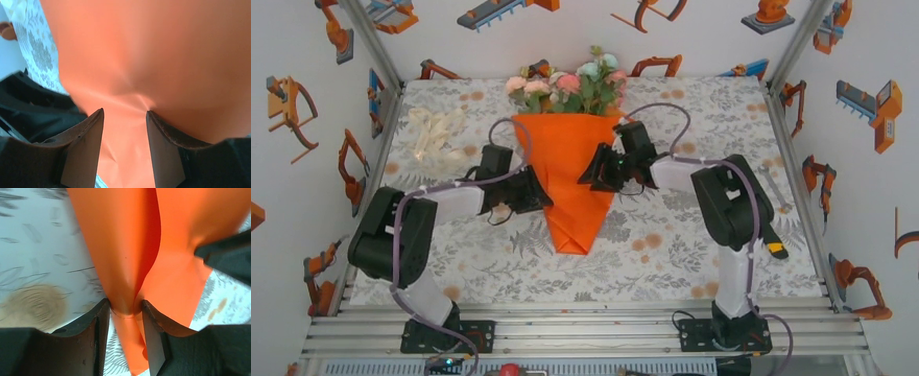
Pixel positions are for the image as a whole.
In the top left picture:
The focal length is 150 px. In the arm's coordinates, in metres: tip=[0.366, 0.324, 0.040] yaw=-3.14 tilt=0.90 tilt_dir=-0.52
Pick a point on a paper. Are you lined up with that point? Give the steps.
Paper: at (157, 51)
Going straight down, the gripper lands at: (135, 107)
Gap right in the picture ≈ 0.020 m
Gap up in the picture ≈ 0.060 m
Picture right, in the arm's axes = (cos(yaw), sin(yaw)) = (cos(-3.14), sin(-3.14)) = (-1.000, -0.002)
Picture up, in the arm's axes = (-sin(yaw), cos(yaw)) = (0.002, -1.000)
Move = gap right * picture right + gap up * picture up = 0.020 * (-1.000, -0.002) + 0.060 * (0.002, -1.000) = (-0.020, -0.060) m
New position = tip + move = (0.366, 0.324) + (-0.020, -0.060) = (0.346, 0.264) m
Length of the move = sqrt((-0.020)^2 + (-0.060)^2) = 0.063 m
Lined up (within 0.02 m)? 0.063 >= 0.02, so no
